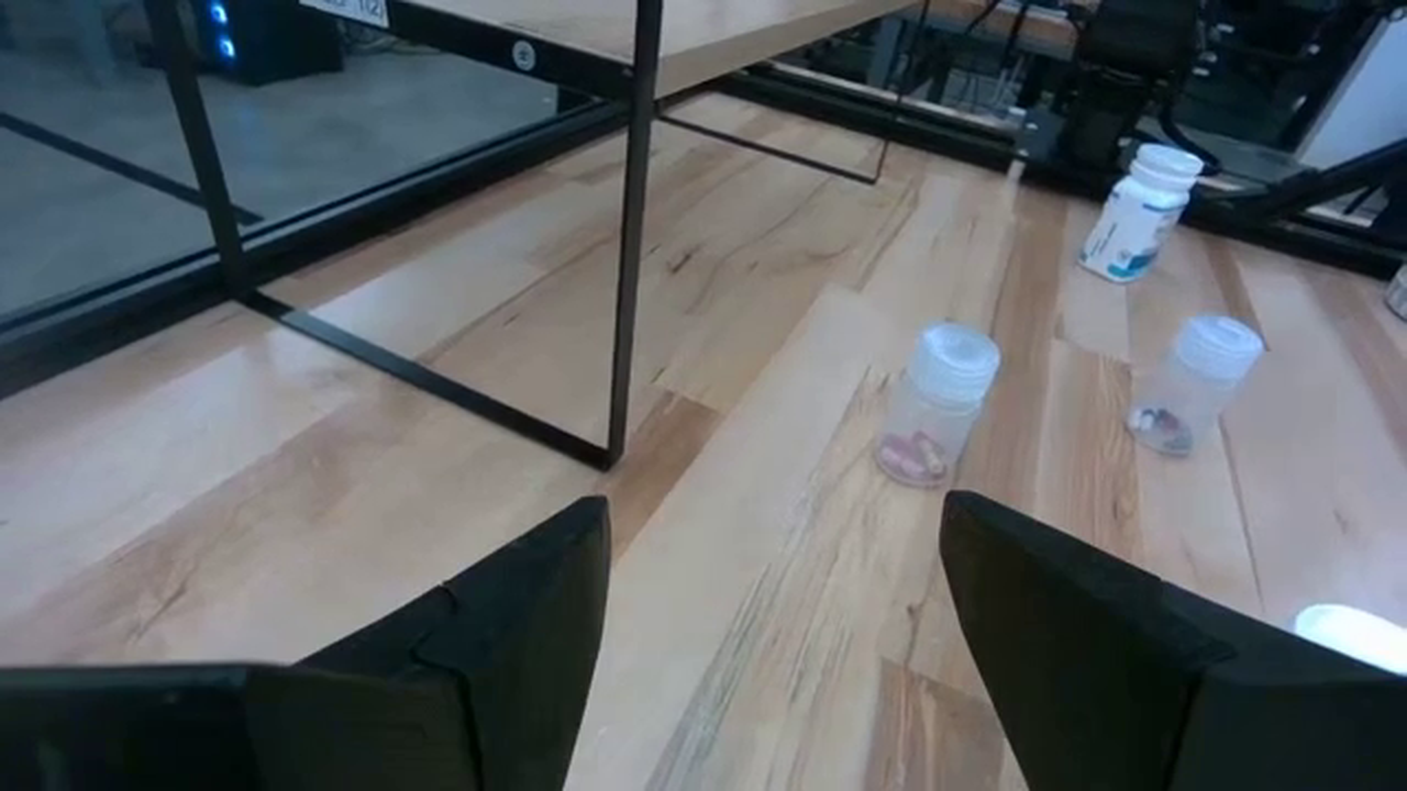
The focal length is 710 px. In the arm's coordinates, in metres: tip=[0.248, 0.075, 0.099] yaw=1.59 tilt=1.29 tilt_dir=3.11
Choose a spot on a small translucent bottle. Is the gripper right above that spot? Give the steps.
Small translucent bottle: pixel (955, 361)
Spot straight below the gripper: below the image
Error right in the image ~ 0.091 m
Error up in the image ~ 0.147 m
Image right, in the arm's axes = (cos(yaw), sin(yaw)) = (cos(1.59), sin(1.59)) = (-0.019, 1.000)
Image up, in the arm's axes = (-sin(yaw), cos(yaw)) = (-1.000, -0.019)
Move = error right * image right + error up * image up = 0.091 * (-0.019, 1.000) + 0.147 * (-1.000, -0.019) = (-0.149, 0.088) m
Target = tip + move = (0.248, 0.075) + (-0.149, 0.088) = (0.099, 0.163) m
Distance to move = sqrt((-0.149)**2 + 0.088**2) = 0.173 m
Lined up (within 0.02 m)? 0.173 >= 0.02, so no
